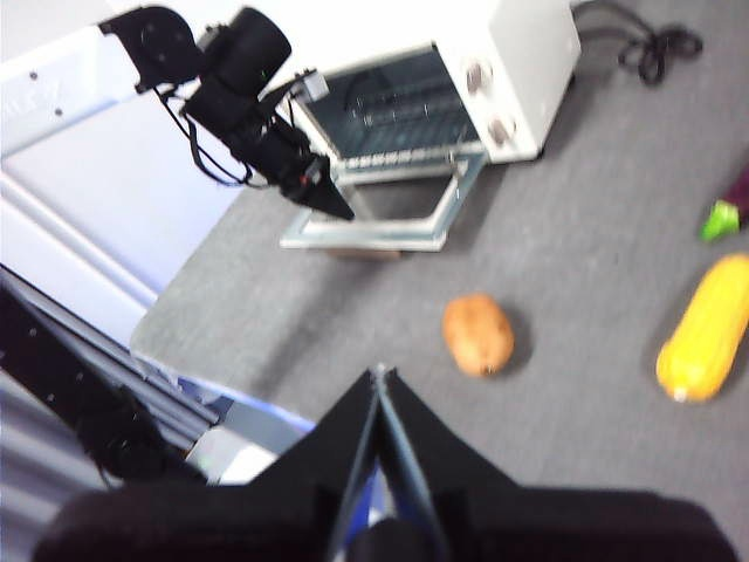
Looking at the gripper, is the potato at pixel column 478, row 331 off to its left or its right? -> Right.
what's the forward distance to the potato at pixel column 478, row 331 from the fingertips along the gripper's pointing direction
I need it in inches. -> 12.7 in.
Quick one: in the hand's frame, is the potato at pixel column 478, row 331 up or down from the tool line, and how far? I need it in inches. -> Down by 5.9 in.
